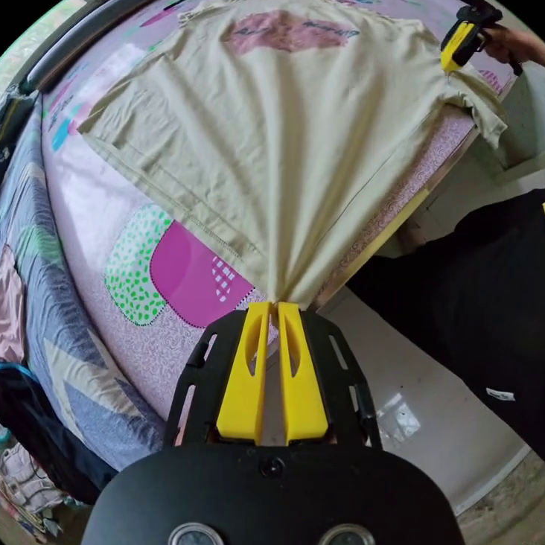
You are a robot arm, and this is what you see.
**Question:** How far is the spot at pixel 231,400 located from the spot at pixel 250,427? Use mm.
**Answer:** 12 mm or so.

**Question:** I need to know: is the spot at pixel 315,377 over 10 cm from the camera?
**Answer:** nope

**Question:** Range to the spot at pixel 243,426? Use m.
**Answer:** About 0.055 m from the camera.

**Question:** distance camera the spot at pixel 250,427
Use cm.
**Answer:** It's 5.5 cm away.

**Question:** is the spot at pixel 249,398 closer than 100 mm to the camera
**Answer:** yep

